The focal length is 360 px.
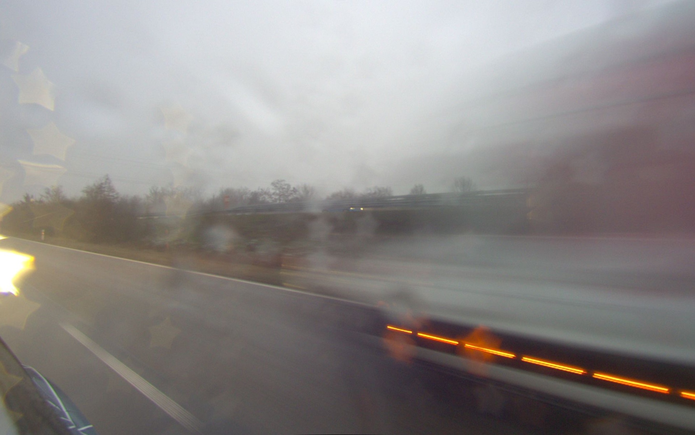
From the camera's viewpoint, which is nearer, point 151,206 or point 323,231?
point 323,231

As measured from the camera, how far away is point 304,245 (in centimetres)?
2274

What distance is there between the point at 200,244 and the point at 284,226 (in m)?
9.14

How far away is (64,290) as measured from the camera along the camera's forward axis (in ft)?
26.8

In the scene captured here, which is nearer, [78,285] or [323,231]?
[78,285]

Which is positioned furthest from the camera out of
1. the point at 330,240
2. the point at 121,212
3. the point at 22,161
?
the point at 121,212

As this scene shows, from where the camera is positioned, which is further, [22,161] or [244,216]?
[244,216]

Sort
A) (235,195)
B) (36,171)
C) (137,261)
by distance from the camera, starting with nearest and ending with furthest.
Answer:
(36,171)
(137,261)
(235,195)

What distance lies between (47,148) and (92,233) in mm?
42206

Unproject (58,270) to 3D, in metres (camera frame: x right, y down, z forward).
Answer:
(-9.25, 1.72, 11.76)

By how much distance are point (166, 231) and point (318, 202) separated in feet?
72.4

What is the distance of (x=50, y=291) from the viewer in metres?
8.08

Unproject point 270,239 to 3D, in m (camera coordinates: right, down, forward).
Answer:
(-5.05, 1.56, 25.67)

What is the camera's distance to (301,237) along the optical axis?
23959 mm

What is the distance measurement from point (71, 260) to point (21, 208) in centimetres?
7383

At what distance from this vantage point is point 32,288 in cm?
854

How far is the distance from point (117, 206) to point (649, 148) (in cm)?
4857

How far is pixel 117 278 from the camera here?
32.5ft

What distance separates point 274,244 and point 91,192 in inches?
1350

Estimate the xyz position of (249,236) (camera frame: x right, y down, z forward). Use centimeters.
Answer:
(-723, 152, 2811)

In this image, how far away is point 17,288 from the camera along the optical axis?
27.9 ft

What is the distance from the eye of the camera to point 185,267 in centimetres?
1238

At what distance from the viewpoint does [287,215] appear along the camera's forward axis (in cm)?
2791
